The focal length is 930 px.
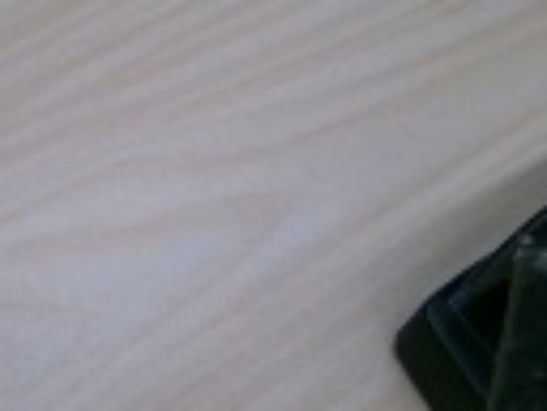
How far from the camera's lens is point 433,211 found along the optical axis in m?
0.238

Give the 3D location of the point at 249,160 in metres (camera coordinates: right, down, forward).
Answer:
(-0.007, -0.011, 0.236)

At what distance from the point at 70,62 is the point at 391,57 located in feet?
0.278

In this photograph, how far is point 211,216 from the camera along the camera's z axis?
0.224m

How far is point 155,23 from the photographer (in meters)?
0.255

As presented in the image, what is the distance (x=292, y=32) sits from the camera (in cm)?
26.3

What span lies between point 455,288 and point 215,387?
54 millimetres

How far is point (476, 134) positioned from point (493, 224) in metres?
0.027

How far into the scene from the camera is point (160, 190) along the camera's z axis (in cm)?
22.5

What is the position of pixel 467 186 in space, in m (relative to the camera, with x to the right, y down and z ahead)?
(0.045, -0.004, 0.244)

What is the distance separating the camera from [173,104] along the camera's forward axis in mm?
241

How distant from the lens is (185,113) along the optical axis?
240 millimetres

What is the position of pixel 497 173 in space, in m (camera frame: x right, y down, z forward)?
(0.052, -0.007, 0.248)

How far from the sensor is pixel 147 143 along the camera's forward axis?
0.232 m

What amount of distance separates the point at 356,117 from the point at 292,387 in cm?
7.8

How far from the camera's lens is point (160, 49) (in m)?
0.250
